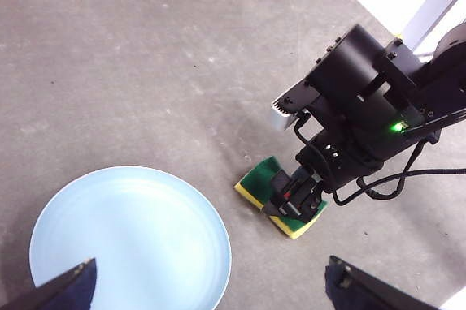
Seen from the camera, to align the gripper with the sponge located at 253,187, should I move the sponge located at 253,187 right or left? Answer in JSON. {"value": "left"}
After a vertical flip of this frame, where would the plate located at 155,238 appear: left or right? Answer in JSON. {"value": "left"}
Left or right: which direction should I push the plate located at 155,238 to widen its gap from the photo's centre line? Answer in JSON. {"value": "left"}
